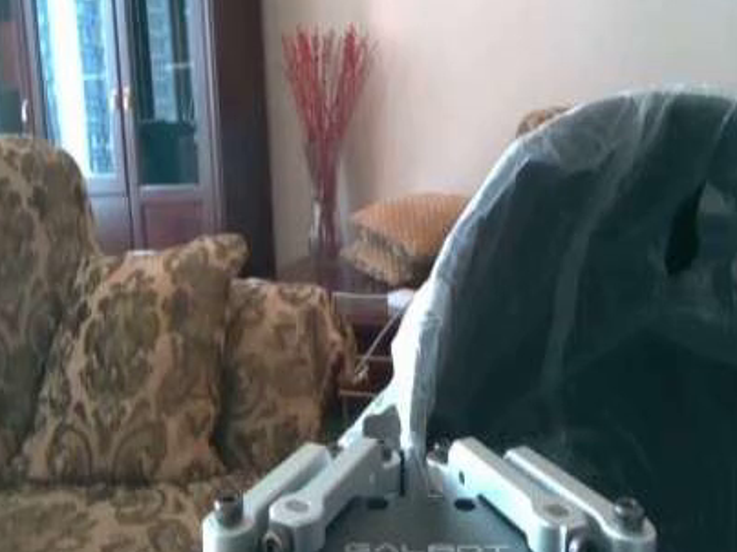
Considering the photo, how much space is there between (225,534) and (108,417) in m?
1.146

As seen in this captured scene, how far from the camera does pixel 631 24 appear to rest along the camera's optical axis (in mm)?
2239

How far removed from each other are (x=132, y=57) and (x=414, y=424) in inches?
105.18

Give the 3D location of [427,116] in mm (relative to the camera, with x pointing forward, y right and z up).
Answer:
(2546, 248, 522)

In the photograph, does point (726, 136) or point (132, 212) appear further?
point (132, 212)

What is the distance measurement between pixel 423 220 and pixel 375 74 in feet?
2.414

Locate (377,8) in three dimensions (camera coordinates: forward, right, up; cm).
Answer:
(256.0, 3.5, 88.2)

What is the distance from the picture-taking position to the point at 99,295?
127.9 cm

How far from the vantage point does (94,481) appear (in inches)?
44.89

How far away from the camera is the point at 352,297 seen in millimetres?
1994

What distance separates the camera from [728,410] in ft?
0.870

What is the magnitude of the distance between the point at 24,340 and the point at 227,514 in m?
1.333

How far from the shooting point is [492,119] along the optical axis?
8.056 feet

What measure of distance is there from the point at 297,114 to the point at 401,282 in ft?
3.405

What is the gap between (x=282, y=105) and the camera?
9.088ft

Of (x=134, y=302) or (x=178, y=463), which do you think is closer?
(x=178, y=463)

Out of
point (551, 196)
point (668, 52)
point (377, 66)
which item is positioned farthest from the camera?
point (377, 66)

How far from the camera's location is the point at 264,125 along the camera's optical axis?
2.754 m

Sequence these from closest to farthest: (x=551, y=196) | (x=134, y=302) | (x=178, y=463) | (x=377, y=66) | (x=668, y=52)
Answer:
(x=551, y=196) → (x=178, y=463) → (x=134, y=302) → (x=668, y=52) → (x=377, y=66)

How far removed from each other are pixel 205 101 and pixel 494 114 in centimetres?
119.1

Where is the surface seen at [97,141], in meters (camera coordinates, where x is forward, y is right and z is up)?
(2.659, -1.221, 0.456)

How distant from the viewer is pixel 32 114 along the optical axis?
2.731 m

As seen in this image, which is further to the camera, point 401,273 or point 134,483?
point 401,273
